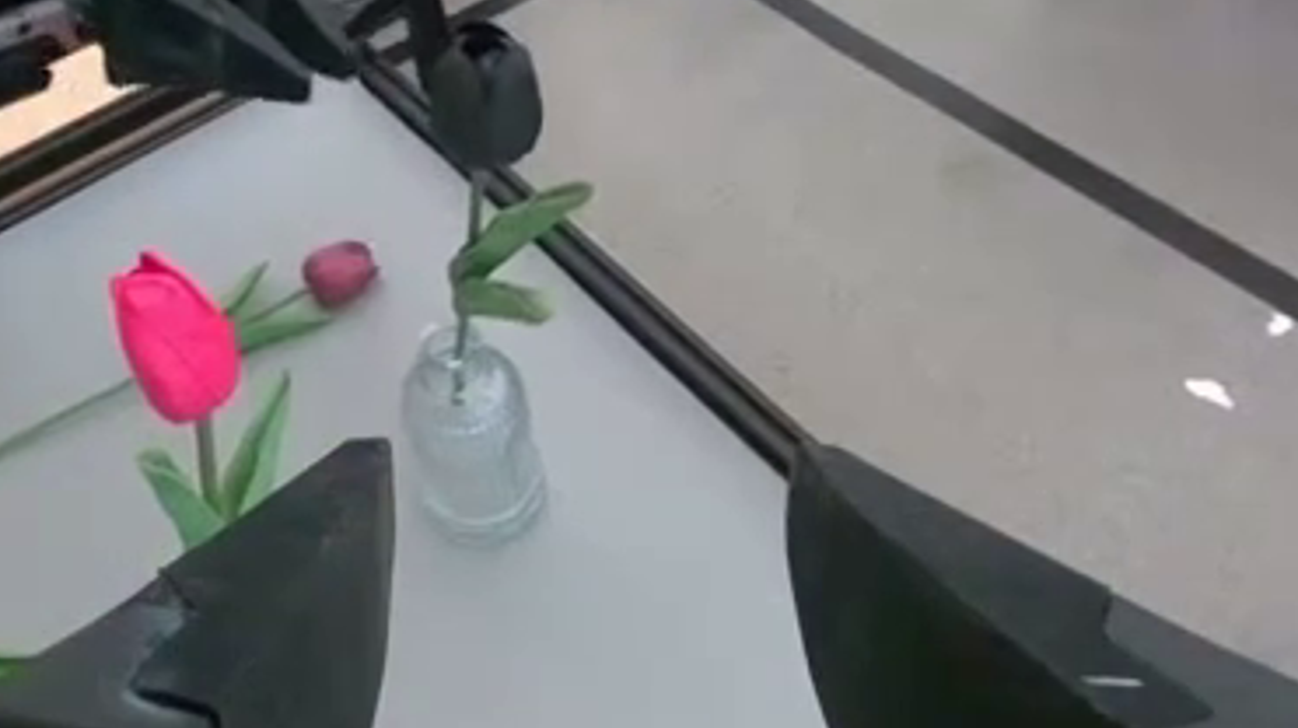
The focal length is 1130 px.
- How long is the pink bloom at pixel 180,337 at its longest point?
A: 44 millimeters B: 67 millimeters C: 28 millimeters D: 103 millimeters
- A
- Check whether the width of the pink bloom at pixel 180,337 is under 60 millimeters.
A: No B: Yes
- B
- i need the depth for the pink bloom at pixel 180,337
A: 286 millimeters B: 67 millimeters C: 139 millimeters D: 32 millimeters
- A
